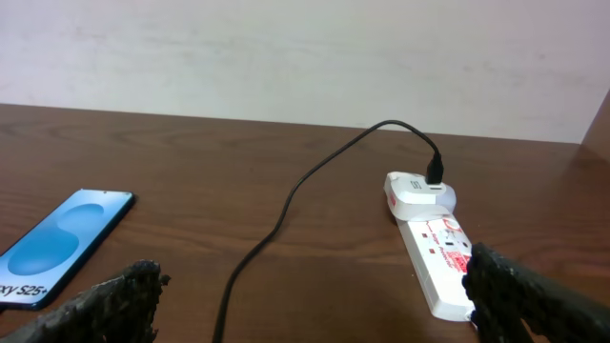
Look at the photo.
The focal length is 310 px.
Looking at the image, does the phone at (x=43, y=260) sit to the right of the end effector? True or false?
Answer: False.
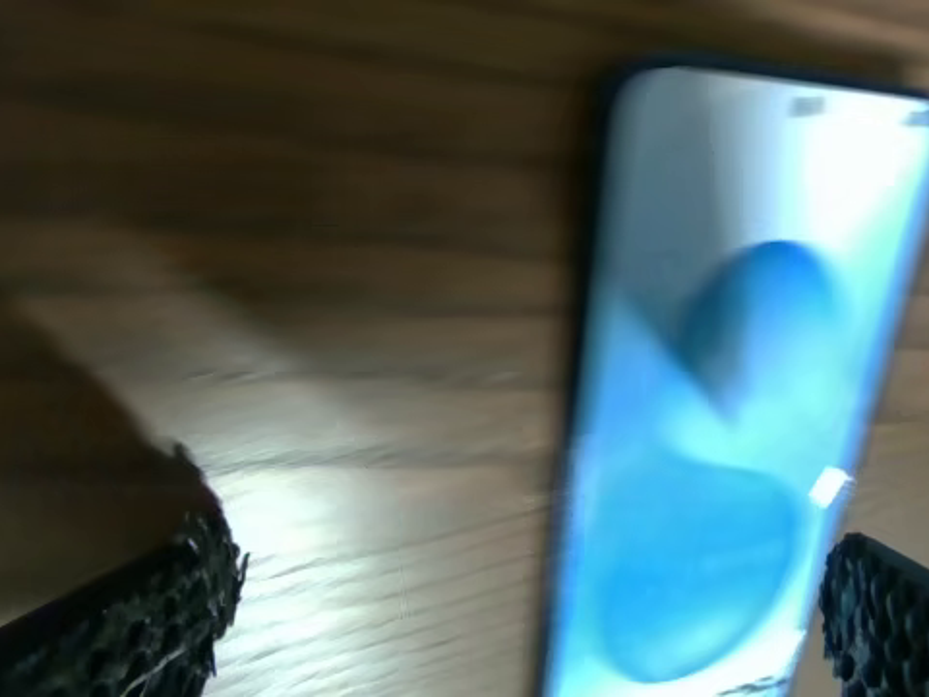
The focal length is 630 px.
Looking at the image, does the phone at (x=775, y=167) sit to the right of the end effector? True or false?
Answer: True.
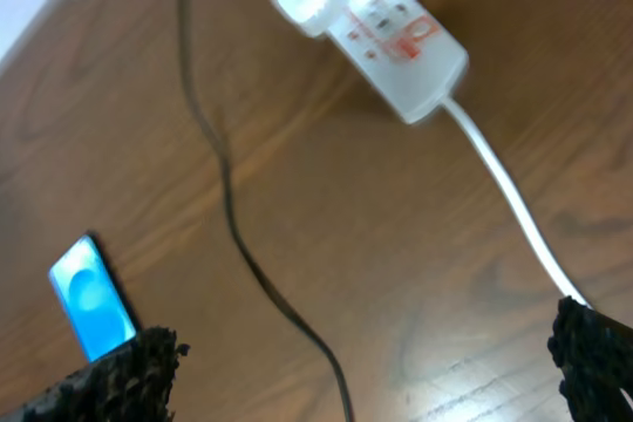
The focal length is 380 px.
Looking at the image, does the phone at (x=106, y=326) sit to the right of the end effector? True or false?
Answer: False.
